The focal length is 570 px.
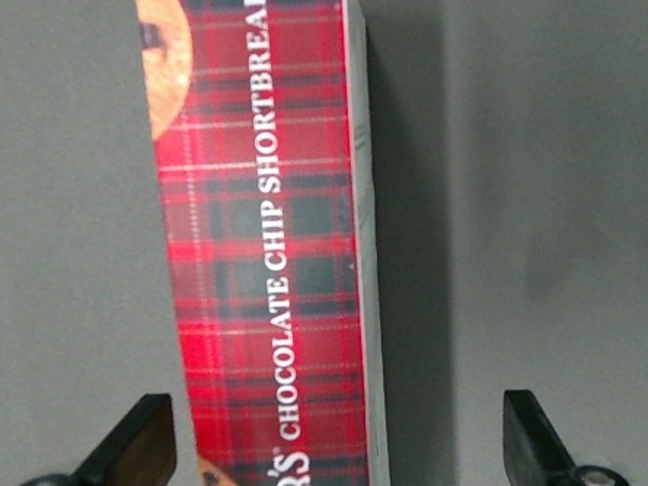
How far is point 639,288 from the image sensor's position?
190mm

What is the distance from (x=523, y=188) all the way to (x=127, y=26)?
14.3 centimetres

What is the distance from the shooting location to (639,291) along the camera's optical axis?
190 mm

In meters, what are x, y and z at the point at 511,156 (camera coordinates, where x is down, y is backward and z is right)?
(-0.029, -0.184, 0.063)

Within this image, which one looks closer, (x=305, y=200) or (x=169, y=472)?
(x=305, y=200)

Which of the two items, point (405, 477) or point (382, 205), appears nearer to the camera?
point (382, 205)

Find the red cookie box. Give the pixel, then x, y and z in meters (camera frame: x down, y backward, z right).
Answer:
(262, 251), at (0.001, -0.116, -0.012)

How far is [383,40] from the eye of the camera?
18.1 cm

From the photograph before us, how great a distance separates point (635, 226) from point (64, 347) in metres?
0.211

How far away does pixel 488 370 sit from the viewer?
20.3 centimetres

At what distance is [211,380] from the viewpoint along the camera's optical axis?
12.3cm

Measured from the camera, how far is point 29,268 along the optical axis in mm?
215

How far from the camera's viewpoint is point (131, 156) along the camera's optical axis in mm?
200

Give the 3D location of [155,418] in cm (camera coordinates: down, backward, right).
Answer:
(4.2, -14.3, -4.0)

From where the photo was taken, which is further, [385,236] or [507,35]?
[385,236]

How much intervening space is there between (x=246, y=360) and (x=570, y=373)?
0.133 m

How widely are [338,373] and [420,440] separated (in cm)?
10.8

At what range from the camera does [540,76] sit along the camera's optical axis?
177 millimetres
